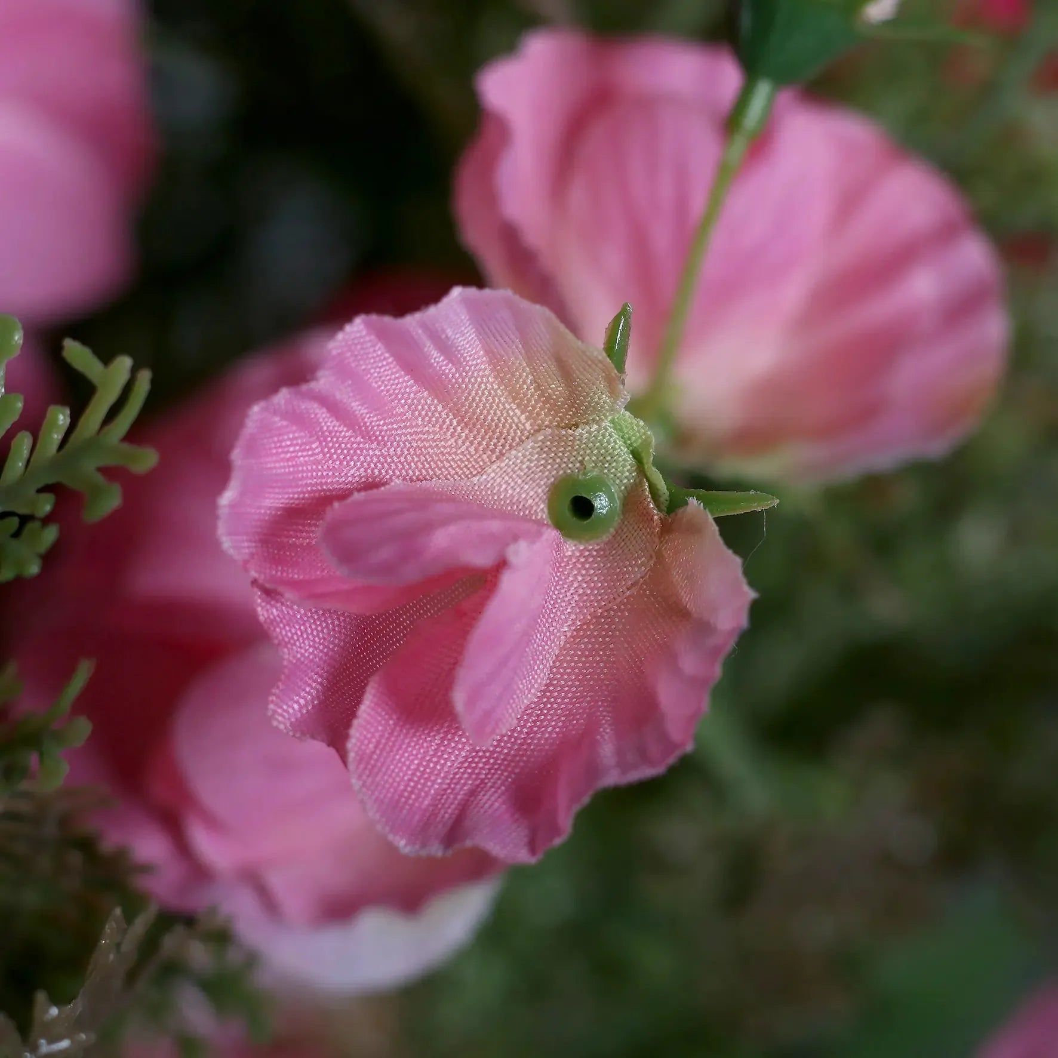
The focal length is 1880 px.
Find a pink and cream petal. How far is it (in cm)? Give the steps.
Pixel: (570, 716)
Edge pixels: (374, 818), (748, 593)
Apparent span = √((748 − 374)² + (818 − 593)²) = 436 px
Actual span ≈ 2.9 cm
Depth = focal length × actual span / apparent span = 1880 × 2.9 / 436 = 12.5 cm
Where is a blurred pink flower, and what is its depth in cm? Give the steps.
Pixel: (221, 730)
Edge pixels: (126, 482), (353, 989)
Apparent span = √((353 − 126)² + (989 − 482)²) = 555 px
Actual span ≈ 4.8 cm
Depth = focal length × actual span / apparent span = 1880 × 4.8 / 555 = 16.3 cm
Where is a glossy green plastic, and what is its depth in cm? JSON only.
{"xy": [583, 507], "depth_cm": 12.3}
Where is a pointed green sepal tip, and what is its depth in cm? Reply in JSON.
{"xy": [720, 501], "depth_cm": 12.4}
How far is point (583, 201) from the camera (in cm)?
16.5
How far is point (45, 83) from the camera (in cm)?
19.6
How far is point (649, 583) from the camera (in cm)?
12.5
